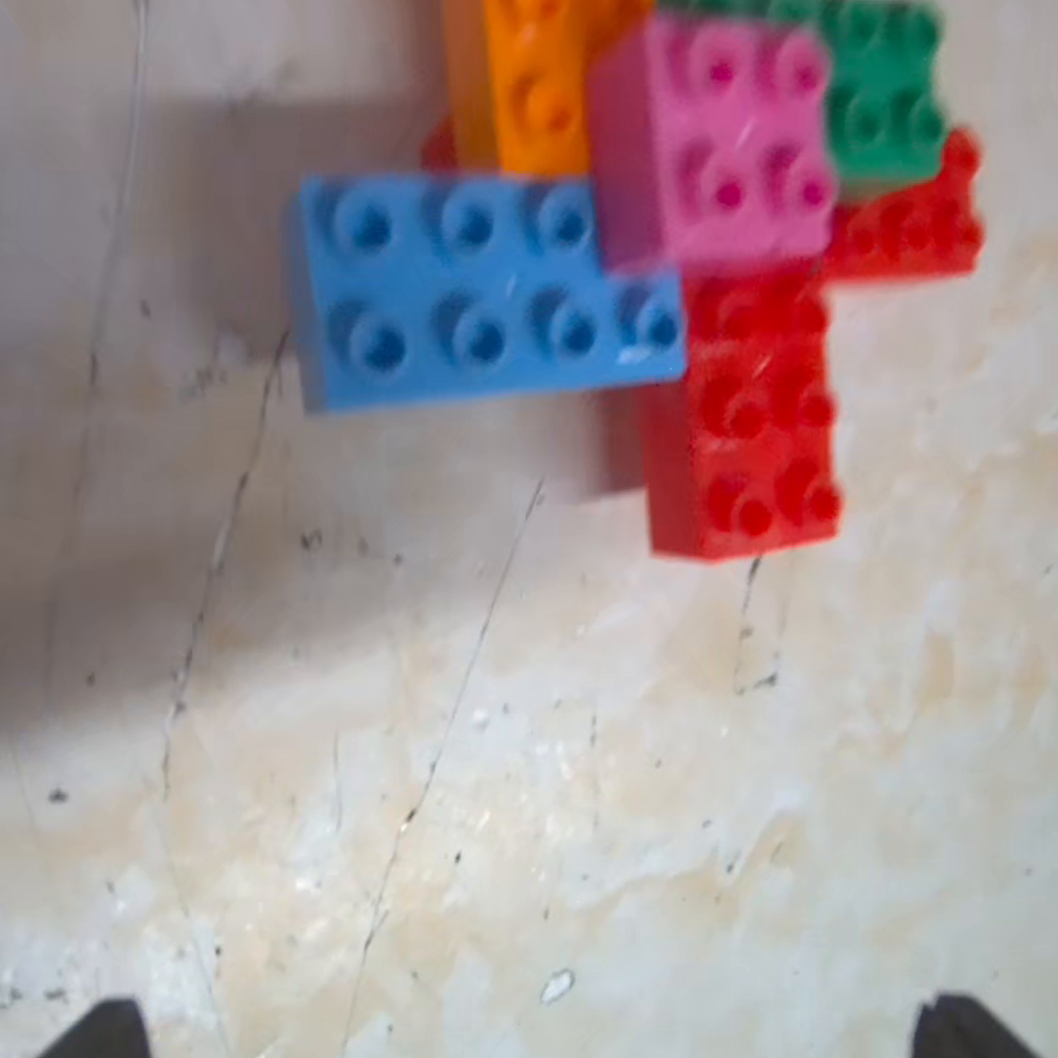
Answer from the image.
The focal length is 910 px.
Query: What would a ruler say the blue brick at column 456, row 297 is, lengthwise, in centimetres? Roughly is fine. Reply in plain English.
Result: Looks like 5 centimeters.
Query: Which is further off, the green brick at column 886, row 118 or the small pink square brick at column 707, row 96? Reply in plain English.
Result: The farther one is the green brick.
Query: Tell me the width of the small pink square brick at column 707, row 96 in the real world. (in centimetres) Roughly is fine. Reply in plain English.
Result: The small pink square brick at column 707, row 96: about 4 centimeters.
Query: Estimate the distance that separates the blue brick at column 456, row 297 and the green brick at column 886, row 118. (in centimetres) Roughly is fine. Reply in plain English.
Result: Around 9 centimeters.
